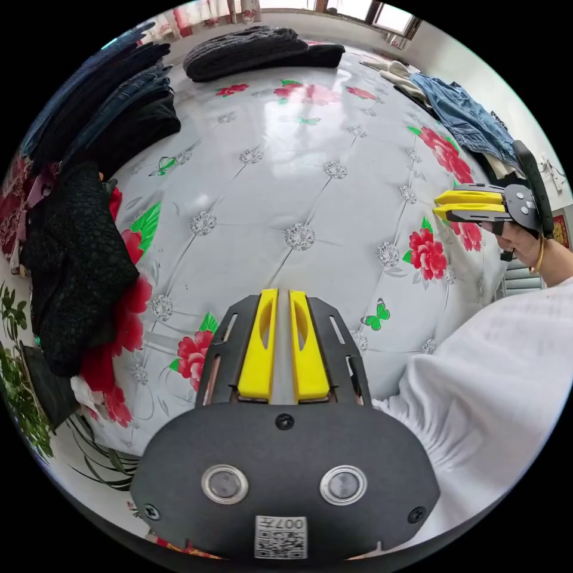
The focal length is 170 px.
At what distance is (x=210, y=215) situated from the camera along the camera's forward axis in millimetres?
169

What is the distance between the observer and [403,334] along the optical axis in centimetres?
16.9

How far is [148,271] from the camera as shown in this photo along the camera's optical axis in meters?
0.159

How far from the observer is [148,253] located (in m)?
0.160

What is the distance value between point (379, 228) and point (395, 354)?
0.496 ft

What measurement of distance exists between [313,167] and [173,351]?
0.281 metres

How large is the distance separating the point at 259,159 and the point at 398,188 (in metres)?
0.197

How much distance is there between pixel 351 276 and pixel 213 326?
155 mm

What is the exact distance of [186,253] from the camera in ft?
0.535

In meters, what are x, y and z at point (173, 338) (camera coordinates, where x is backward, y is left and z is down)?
(-0.160, 0.131, 0.054)

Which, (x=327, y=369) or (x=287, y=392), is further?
(x=287, y=392)

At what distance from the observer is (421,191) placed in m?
0.184

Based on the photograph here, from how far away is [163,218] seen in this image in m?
0.162

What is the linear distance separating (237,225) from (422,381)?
278 millimetres

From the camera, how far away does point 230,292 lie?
16.6 cm

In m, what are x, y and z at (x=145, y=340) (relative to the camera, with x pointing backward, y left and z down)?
(-0.157, 0.178, 0.061)

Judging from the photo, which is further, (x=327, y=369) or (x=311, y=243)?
(x=311, y=243)

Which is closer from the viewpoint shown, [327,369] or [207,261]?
[327,369]

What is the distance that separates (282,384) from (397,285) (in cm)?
17.2

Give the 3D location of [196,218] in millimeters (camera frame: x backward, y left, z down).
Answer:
(-167, 107, -84)

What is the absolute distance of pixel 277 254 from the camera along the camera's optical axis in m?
0.171
